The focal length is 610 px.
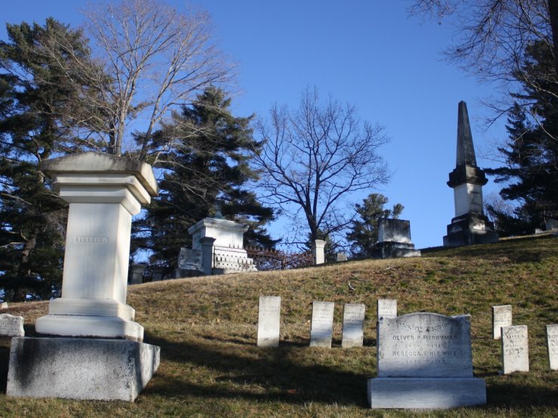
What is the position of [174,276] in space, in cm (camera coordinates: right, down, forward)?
(-437, 283, 2531)

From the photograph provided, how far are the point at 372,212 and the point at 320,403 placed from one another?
3803 cm

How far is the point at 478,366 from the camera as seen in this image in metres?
7.80

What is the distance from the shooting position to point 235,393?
245 inches

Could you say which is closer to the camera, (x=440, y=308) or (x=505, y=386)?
(x=505, y=386)

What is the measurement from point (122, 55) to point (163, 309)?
1457 cm

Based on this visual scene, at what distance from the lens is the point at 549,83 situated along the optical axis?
27044mm

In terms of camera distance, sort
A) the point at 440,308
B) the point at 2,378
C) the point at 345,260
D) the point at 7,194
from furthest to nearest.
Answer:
the point at 7,194 > the point at 345,260 > the point at 440,308 > the point at 2,378

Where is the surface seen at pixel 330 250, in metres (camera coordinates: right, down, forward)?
(3.18, 2.60, 37.70)

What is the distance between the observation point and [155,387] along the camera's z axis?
247 inches

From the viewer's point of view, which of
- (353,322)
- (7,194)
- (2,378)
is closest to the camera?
(2,378)

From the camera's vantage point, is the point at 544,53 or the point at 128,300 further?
the point at 544,53

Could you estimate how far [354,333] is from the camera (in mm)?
9179

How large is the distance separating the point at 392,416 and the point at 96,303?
316 cm

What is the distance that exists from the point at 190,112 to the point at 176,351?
2800 cm

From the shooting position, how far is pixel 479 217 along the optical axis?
2015 cm

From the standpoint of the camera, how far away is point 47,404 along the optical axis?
18.2 feet

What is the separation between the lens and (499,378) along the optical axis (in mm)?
7135

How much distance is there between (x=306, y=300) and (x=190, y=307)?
8.24 feet

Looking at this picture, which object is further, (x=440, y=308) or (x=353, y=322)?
(x=440, y=308)

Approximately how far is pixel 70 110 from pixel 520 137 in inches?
703

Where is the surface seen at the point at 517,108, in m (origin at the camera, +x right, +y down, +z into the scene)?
(8.86, -3.74, 22.75)

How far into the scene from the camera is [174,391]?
6182 millimetres
